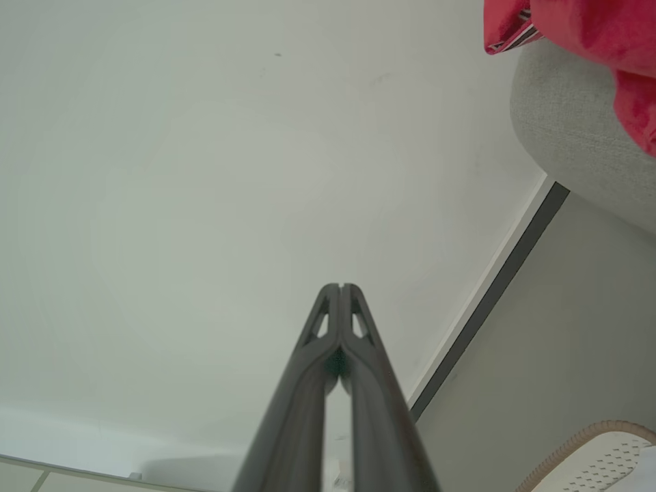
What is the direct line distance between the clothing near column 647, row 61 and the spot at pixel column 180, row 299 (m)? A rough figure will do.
~0.77 m

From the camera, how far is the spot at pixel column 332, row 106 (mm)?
~565 mm

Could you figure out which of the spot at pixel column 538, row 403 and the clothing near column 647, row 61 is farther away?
the spot at pixel column 538, row 403

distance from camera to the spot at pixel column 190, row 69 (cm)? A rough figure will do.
~54 cm

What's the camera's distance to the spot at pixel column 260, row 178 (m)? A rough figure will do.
~0.62 m

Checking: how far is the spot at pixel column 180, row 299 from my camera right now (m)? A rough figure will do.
~0.72 m

